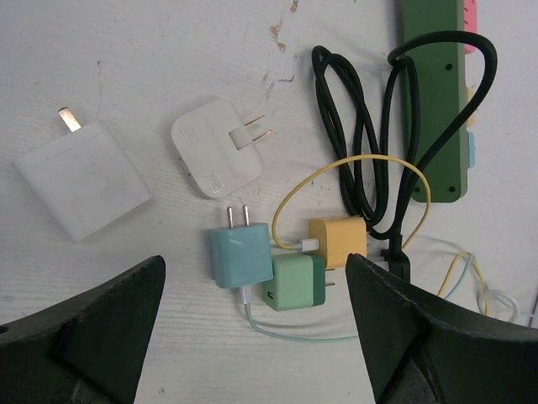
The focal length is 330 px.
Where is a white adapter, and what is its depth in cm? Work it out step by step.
Position in the image: (82, 176)
Opposite edges: (43, 202), (118, 144)
Apparent size = √((118 − 43)² + (202 − 144)²) = 95 px
Real size ≈ 5.2 cm
Distance = focal length × real size ÷ apparent size = 330 × 5.2 ÷ 95 = 18.1 cm
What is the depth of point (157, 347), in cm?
23.6
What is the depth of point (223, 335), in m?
0.257
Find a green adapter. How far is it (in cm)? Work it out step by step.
Position in the image: (296, 286)
Opposite edges: (264, 283), (325, 279)
Apparent size = √((325 − 264)² + (283 − 279)²) = 61 px
Real size ≈ 5.0 cm
Distance = focal length × real size ÷ apparent size = 330 × 5.0 ÷ 61 = 27.0 cm
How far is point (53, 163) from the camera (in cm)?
18.3
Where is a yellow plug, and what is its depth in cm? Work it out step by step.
Position in the image: (340, 236)
Opposite edges: (337, 218), (339, 267)
Apparent size = √((339 − 337)² + (267 − 218)²) = 49 px
Real size ≈ 4.1 cm
Distance = focal length × real size ÷ apparent size = 330 × 4.1 ÷ 49 = 27.6 cm
